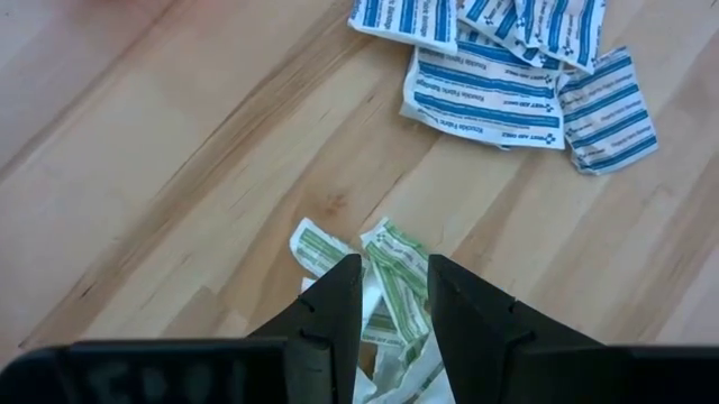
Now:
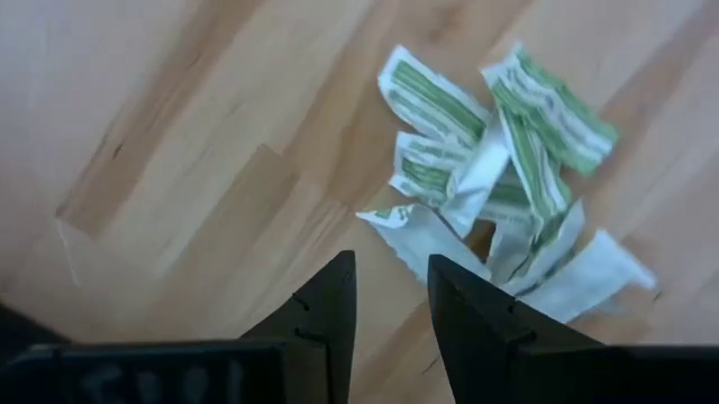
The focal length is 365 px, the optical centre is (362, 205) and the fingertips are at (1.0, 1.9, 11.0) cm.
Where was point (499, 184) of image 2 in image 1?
[376, 314]
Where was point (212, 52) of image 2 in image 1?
[173, 221]
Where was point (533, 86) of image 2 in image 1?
[397, 245]
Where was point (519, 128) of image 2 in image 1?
[387, 275]
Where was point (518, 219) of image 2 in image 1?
[393, 341]
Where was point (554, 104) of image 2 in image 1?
[412, 257]
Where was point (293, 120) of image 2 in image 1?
[228, 269]
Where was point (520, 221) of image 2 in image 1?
[395, 343]
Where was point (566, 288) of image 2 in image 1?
[440, 396]
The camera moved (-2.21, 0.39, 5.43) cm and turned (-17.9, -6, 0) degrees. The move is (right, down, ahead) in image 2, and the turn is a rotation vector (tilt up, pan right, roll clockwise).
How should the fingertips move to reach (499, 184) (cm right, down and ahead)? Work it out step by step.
Match in image 1: (376, 314)
Lens distortion: small
With the camera's turn undone = (376, 314) rotated by (17.9, 6, 0) degrees = (413, 197)
Parallax in x = 413 - 499 = -86 px
Pixels from centre = 413 - 362 = 51 px
Depth = (focal length * move right - pixels from centre * move ahead) / parallax = (365 * (-2.21) - 51 * 5.43) / (-86) = (-806.65 - 276.93) / (-86) = -1083.58 / (-86) = 12.6 cm
Right of the camera = (x - centre x) * depth / focal length = (499 - 362) * 12.6 / 365 = 4.7 cm
Down from the camera = (y - centre y) * depth / focal length = (184 - 205) * 12.6 / 365 = -0.7 cm
From the fingertips = (right, down, depth) - fingertips = (4.7, -0.7, 12.6) - (1.0, 1.9, 11.0) = (3.7, -2.6, 1.6) cm
Between the fingers? no
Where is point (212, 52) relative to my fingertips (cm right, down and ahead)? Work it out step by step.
Match in image 1: (173, 221)
Lens distortion: small
With the camera's turn undone = (173, 221) rotated by (17.9, 6, 0) degrees = (214, 106)
Parallax in y = 106 - 52 = 54 px
Pixels from centre = 106 - 205 = -99 px
Depth = (focal length * move down - pixels from centre * move ahead) / parallax = (365 * 0.39 - (-99) * 5.43) / 54 = (142.35 - (-537.57)) / 54 = 679.92 / 54 = 12.6 cm
Right of the camera = (x - centre x) * depth / focal length = (212 - 362) * 12.6 / 365 = -5.2 cm
Down from the camera = (y - centre y) * depth / focal length = (52 - 205) * 12.6 / 365 = -5.3 cm
From the fingertips = (right, down, depth) - fingertips = (-5.2, -5.3, 12.6) - (1.0, 1.9, 11.0) = (-6.2, -7.2, 1.6) cm
Between the fingers? no
